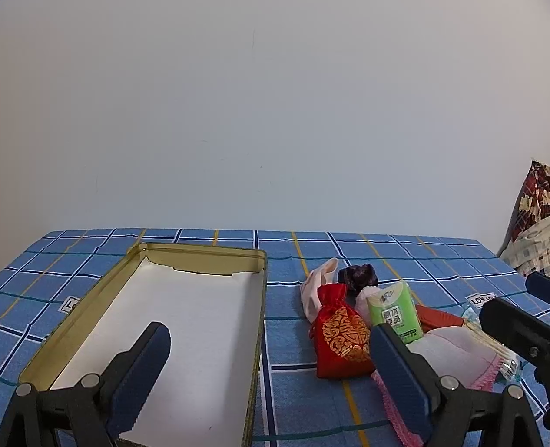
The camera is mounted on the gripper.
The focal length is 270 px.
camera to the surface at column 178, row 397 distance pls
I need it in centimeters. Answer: 19.0 cm
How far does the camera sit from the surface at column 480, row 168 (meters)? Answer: 0.627 m
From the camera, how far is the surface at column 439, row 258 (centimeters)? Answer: 51.6 cm
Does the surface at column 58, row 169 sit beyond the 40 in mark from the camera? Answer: No
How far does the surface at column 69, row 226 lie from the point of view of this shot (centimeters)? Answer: 50.8 cm
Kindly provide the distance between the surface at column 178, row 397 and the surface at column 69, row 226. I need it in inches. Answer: 21.3 in
